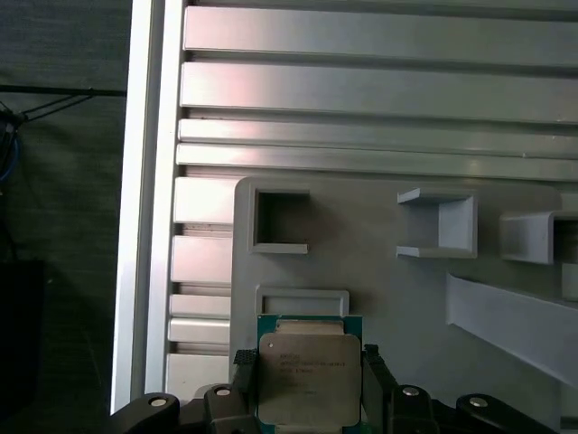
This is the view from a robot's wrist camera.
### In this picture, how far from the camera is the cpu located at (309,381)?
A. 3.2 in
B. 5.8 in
B

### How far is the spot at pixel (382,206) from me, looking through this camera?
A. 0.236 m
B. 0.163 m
A

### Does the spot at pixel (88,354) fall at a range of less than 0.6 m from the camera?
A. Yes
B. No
B

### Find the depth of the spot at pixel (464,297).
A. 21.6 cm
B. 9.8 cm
A

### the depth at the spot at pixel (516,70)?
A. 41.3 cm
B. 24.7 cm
B

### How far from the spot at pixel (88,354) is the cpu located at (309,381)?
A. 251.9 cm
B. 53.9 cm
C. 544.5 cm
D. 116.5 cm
D

